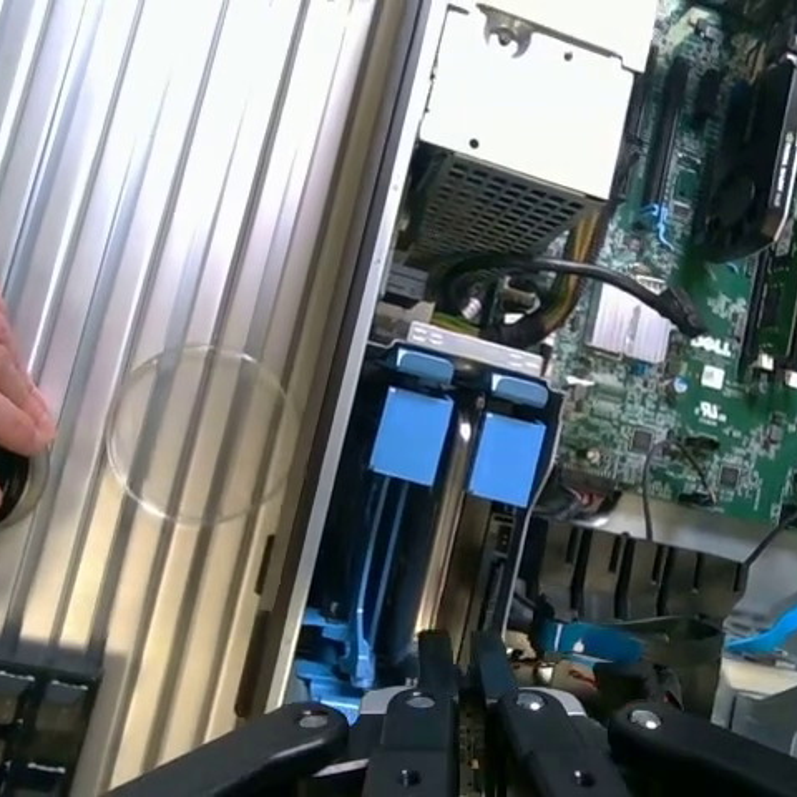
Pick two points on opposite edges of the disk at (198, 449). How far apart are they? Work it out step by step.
Real span: about 9.5 cm
Opposite edges: (183, 524), (219, 347)
Span in pixels = sqrt((219 - 183)^2 + (524 - 347)^2) = 181 px
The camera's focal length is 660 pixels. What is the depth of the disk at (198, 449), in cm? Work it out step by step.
Depth = focal length * real span / span in pixels = 660 * 9.5 / 181 = 34.6 cm
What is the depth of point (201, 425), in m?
0.343
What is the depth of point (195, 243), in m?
0.347
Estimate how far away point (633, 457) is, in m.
0.364
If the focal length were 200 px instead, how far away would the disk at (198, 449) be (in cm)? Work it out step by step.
Depth = focal length * real span / span in pixels = 200 * 9.5 / 181 = 10.5 cm
